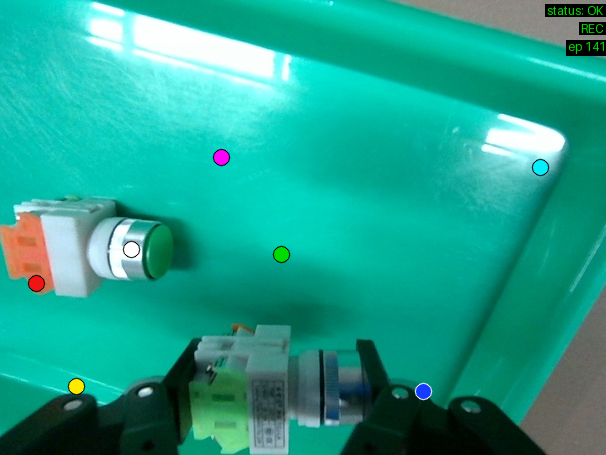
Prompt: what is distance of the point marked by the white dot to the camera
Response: 15.4 centimeters.

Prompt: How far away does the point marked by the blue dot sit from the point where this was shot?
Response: 18.4 centimeters.

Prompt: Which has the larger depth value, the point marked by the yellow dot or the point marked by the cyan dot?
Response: The point marked by the yellow dot.

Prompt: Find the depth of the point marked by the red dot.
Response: 15.7 centimeters.

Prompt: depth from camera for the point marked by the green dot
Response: 17.4 centimeters.

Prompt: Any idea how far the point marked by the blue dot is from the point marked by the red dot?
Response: 18.7 centimeters.

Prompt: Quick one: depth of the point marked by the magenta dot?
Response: 16.2 centimeters.

